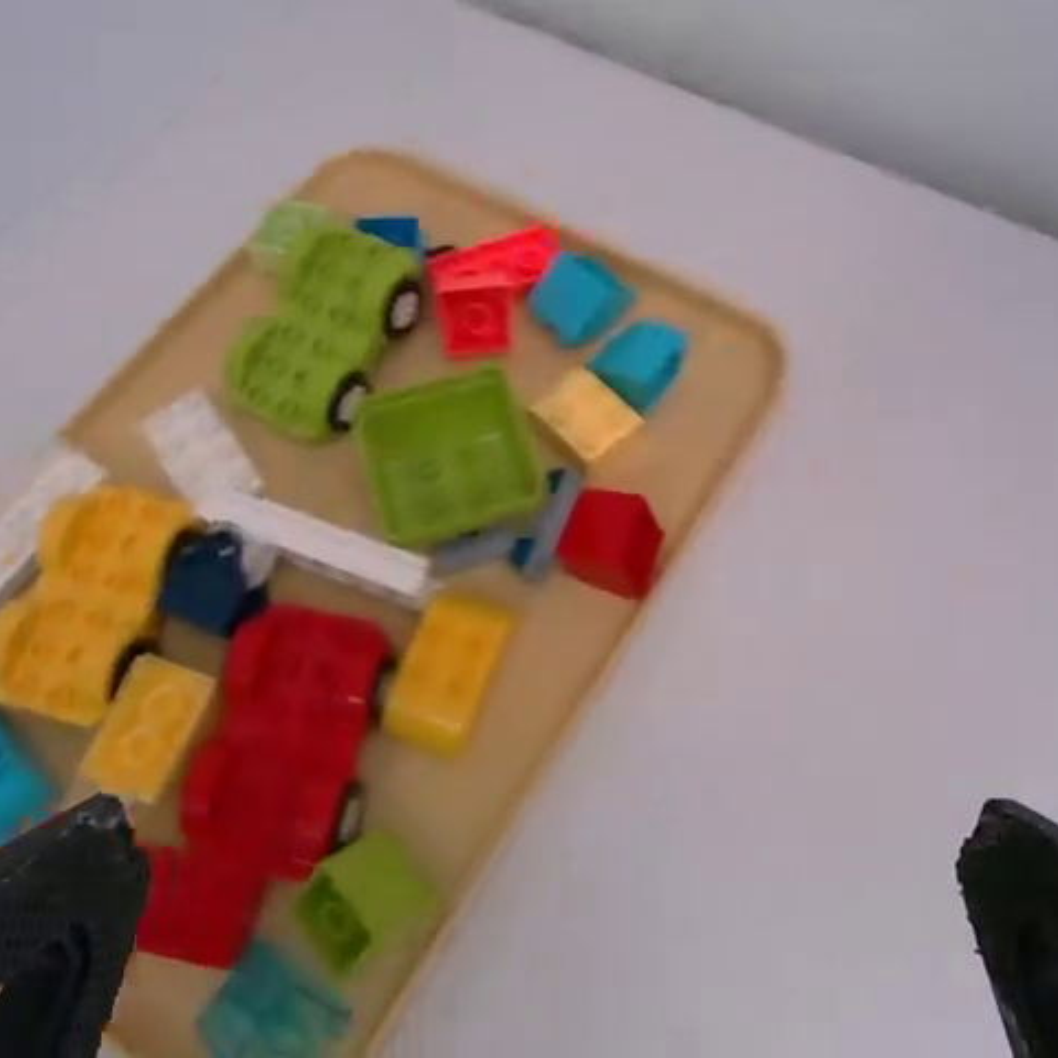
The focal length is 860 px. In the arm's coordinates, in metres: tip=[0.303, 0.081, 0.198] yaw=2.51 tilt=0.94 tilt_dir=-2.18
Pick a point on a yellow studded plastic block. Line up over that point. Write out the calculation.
Yellow studded plastic block: pixel (159, 706)
Spot straight below the gripper: (566, 940)
Error right in the picture ≈ -0.150 m
Error up in the picture ≈ 0.078 m
Picture right, in the arm's axes = (cos(yaw), sin(yaw)) = (cos(2.51), sin(2.51)) = (-0.807, 0.590)
Picture up, in the arm's axes = (-sin(yaw), cos(yaw)) = (-0.590, -0.807)
Move = error right * picture right + error up * picture up = -0.150 * (-0.807, 0.590) + 0.078 * (-0.590, -0.807) = (0.075, -0.151) m
Target = tip + move = (0.303, 0.081) + (0.075, -0.151) = (0.378, -0.070) m
Length of the move = sqrt(0.075^2 + (-0.151)^2) = 0.169 m
Already lined up (within 0.02 m)? 0.169 >= 0.02, so no
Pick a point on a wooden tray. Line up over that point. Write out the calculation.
Wooden tray: pixel (448, 805)
Spot straight below the gripper: (566, 940)
Error right in the picture ≈ -0.044 m
Error up in the picture ≈ 0.046 m
Picture right, in the arm's axes = (cos(yaw), sin(yaw)) = (cos(2.51), sin(2.51)) = (-0.807, 0.590)
Picture up, in the arm's axes = (-sin(yaw), cos(yaw)) = (-0.590, -0.807)
Move = error right * picture right + error up * picture up = -0.044 * (-0.807, 0.590) + 0.046 * (-0.590, -0.807) = (0.008, -0.063) m
Target = tip + move = (0.303, 0.081) + (0.008, -0.063) = (0.311, 0.018) m
Length of the move = sqrt(0.008^2 + (-0.063)^2) = 0.064 m
Already lined up (within 0.02 m)? 0.064 >= 0.02, so no
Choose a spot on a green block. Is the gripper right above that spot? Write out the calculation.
Green block: pixel (448, 450)
Spot straight below the gripper: (566, 940)
Error right in the picture ≈ -0.046 m
Error up in the picture ≈ 0.183 m
Picture right, in the arm's axes = (cos(yaw), sin(yaw)) = (cos(2.51), sin(2.51)) = (-0.807, 0.590)
Picture up, in the arm's axes = (-sin(yaw), cos(yaw)) = (-0.590, -0.807)
Move = error right * picture right + error up * picture up = -0.046 * (-0.807, 0.590) + 0.183 * (-0.590, -0.807) = (-0.071, -0.175) m
Target = tip + move = (0.303, 0.081) + (-0.071, -0.175) = (0.232, -0.094) m
Length of the move = sqrt((-0.071)^2 + (-0.175)^2) = 0.189 m
Lined up (within 0.02 m)? 0.189 >= 0.02, so no
